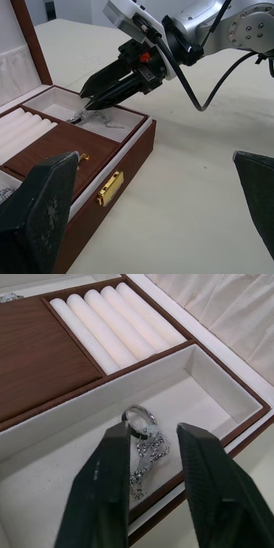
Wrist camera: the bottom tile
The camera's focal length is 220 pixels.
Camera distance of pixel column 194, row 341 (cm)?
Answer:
The depth is 15.9 cm.
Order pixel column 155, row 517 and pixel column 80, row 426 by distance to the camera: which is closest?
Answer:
pixel column 155, row 517
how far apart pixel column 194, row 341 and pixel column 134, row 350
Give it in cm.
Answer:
That's roughly 4.5 cm.
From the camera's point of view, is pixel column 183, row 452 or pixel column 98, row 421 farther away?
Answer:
Pixel column 98, row 421 is further.
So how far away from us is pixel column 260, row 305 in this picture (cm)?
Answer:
The camera is 14.8 cm from pixel column 260, row 305.
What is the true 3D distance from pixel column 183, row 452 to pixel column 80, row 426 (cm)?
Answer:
6.7 cm
